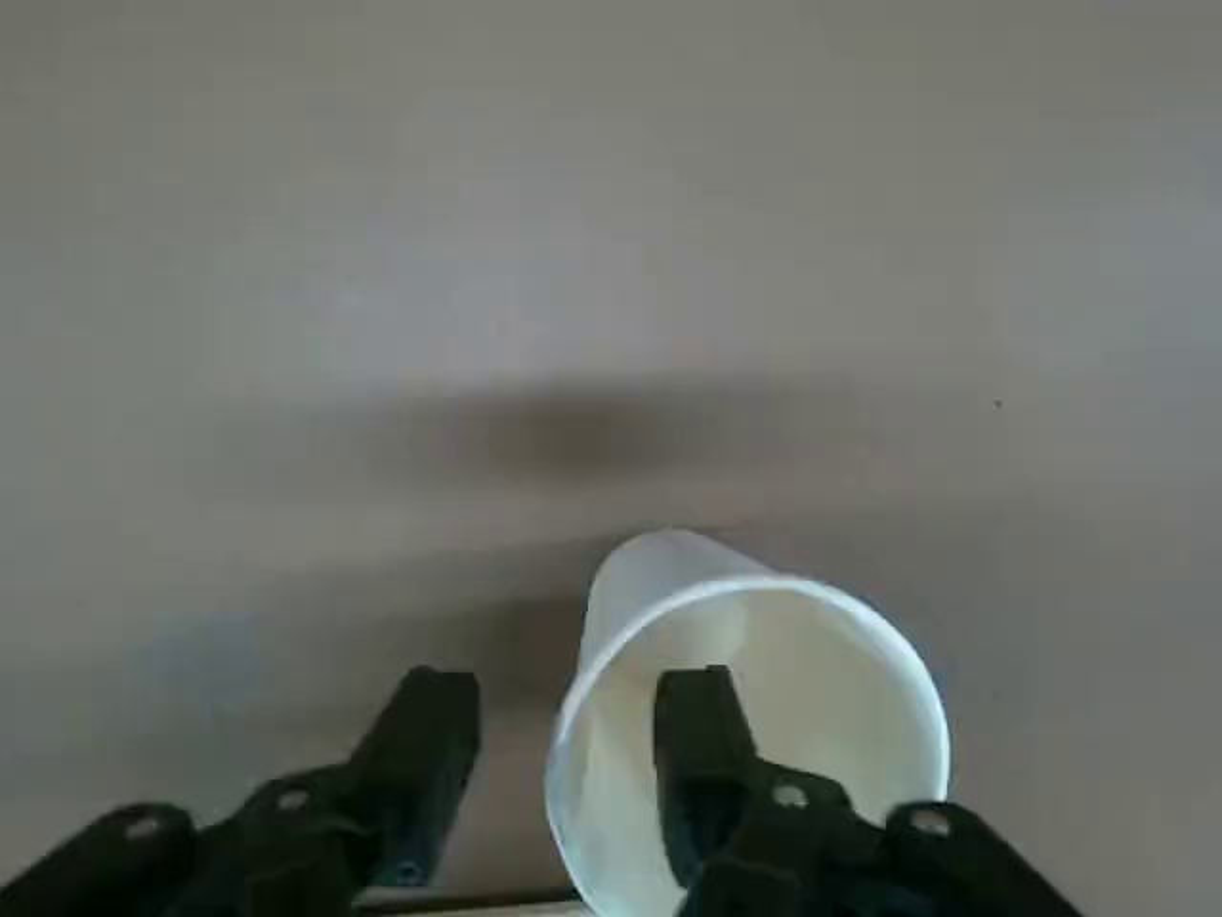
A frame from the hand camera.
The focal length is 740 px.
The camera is 235 mm above the tabletop.
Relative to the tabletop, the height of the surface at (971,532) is 0 mm.
